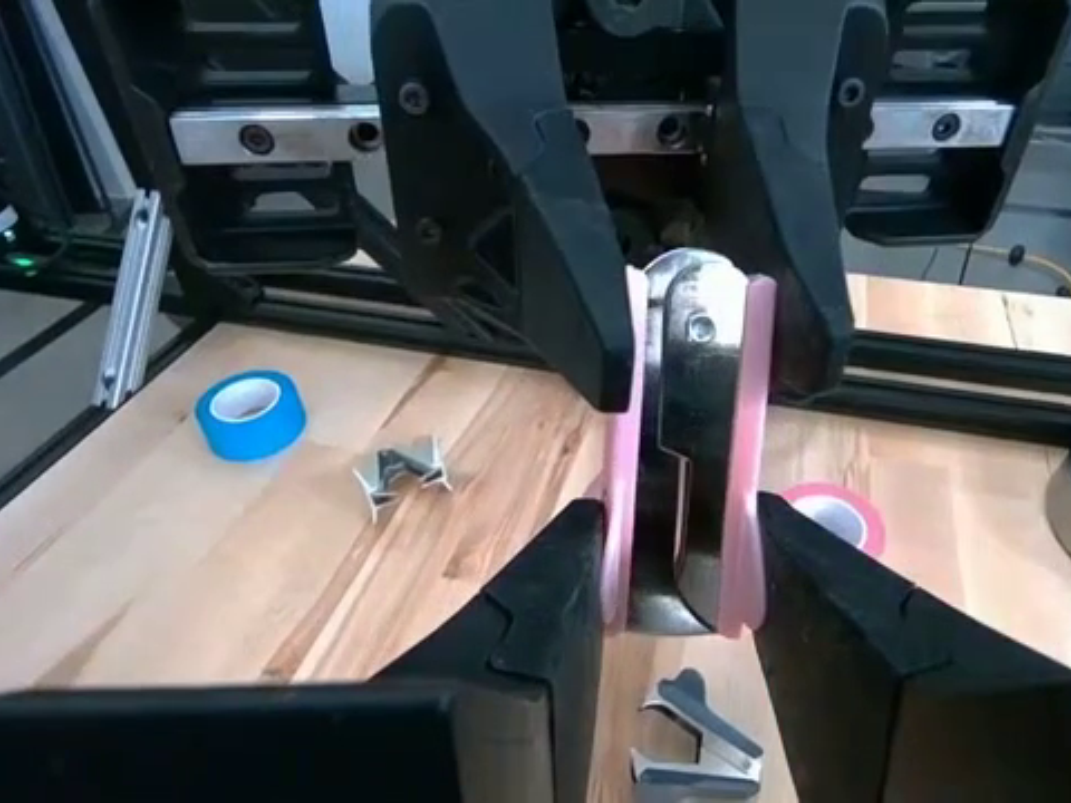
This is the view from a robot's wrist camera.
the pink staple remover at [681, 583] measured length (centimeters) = 5.5
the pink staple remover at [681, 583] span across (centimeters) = 2.1
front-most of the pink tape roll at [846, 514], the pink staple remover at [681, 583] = pink staple remover
